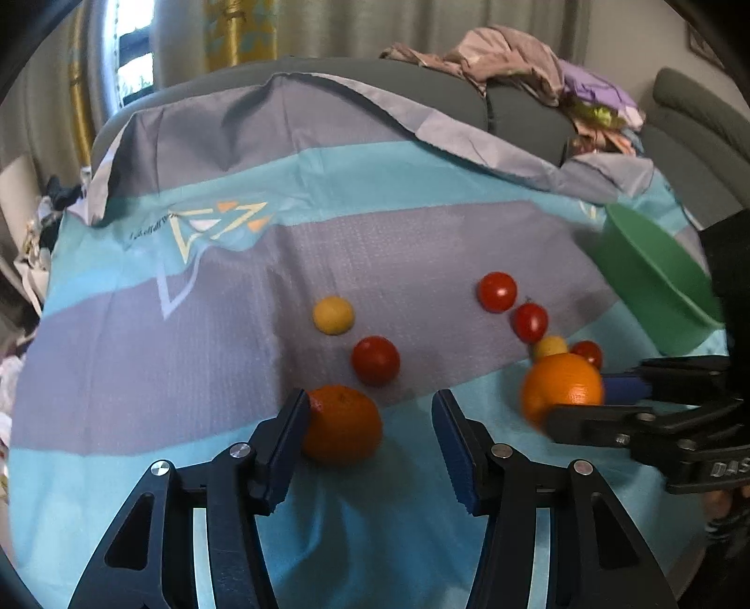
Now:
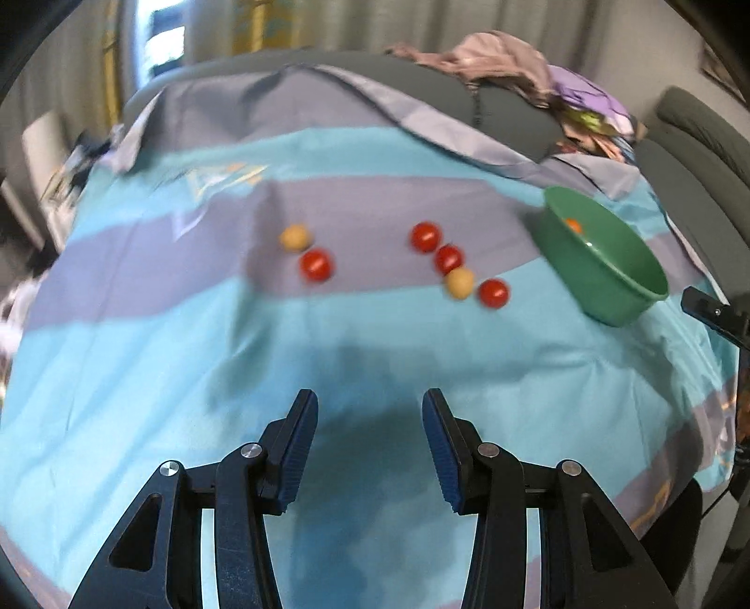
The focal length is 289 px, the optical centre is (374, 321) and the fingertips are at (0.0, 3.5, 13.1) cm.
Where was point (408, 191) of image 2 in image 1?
[454, 225]
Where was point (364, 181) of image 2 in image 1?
[402, 217]
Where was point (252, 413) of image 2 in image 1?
out of view
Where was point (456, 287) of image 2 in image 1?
[553, 362]
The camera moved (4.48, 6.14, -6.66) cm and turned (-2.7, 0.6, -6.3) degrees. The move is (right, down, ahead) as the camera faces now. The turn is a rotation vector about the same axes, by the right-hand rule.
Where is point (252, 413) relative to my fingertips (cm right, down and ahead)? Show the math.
Same point in image 1: out of view, so can't triangulate
Depth: about 13.6 cm
Right of the camera: about -6.3 cm
Down from the camera: about 4.8 cm
From the fingertips = (right, down, depth) - fingertips = (-6.3, 4.8, 13.6) - (0.0, 3.5, 13.1) = (-6.3, 1.3, 0.5) cm
Would closing now pinch that exact spot? no
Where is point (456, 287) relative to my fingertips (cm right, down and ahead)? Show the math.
Same point in image 1: (553, 362)
Lens distortion: too large to triangulate
Depth: about 23.6 cm
Right of the camera: about 6.9 cm
Down from the camera: about -2.8 cm
From the fingertips = (right, down, depth) - fingertips = (6.9, -2.8, 23.6) - (0.0, 3.5, 13.1) = (6.9, -6.3, 10.5) cm
Would closing now pinch that exact spot? no
